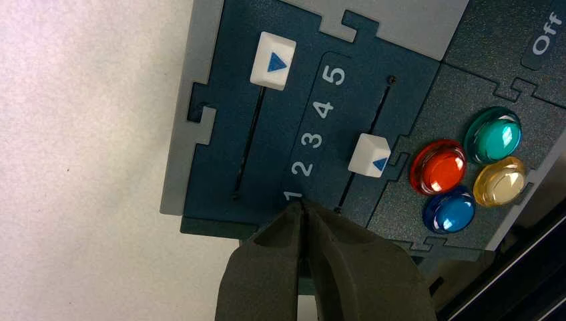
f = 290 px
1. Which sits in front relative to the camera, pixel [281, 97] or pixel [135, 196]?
pixel [281, 97]
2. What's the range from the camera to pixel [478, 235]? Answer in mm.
191
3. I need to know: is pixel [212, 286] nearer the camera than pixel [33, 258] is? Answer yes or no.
no
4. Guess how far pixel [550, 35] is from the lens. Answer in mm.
140
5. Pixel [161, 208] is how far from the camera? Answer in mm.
131
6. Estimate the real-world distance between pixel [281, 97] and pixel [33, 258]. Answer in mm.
240
